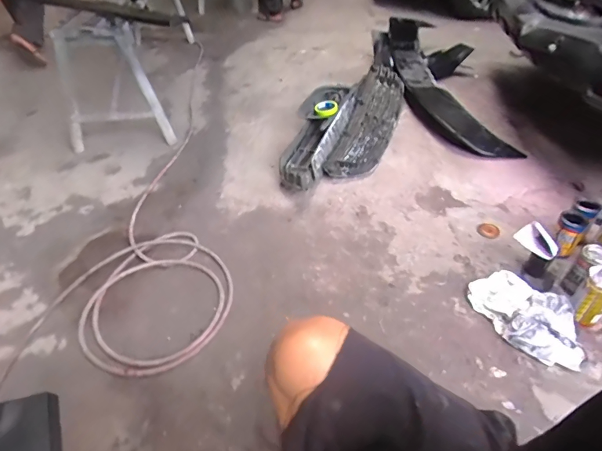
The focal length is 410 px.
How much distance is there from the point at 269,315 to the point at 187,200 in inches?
23.83

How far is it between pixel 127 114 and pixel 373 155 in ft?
3.392

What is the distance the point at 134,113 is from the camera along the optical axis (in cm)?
171.5

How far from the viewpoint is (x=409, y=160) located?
1.590 meters

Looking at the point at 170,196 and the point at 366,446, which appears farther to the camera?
the point at 170,196

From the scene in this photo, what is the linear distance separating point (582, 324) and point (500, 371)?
0.872ft

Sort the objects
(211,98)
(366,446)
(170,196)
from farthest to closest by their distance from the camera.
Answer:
1. (211,98)
2. (170,196)
3. (366,446)

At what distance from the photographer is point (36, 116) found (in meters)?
1.975

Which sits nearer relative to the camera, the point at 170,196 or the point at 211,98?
the point at 170,196

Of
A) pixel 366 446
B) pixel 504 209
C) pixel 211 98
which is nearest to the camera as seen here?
pixel 366 446

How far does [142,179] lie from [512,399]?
1403 millimetres

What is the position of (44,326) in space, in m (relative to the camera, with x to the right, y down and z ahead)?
(-0.683, 0.268, 1.093)

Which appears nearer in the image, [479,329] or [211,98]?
[479,329]

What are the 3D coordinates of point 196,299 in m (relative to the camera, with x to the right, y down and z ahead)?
(-0.296, 0.210, 1.168)

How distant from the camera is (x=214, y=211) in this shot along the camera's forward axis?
56.25 inches

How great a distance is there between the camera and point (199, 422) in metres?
0.905

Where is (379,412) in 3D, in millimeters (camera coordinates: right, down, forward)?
(82, 196, 430)

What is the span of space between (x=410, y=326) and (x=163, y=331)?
651 mm

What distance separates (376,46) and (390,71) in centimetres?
39.0

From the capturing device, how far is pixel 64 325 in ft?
3.606

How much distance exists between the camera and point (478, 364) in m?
0.955

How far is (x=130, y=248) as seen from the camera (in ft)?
4.363

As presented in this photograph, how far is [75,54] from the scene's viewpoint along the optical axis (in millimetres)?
1565
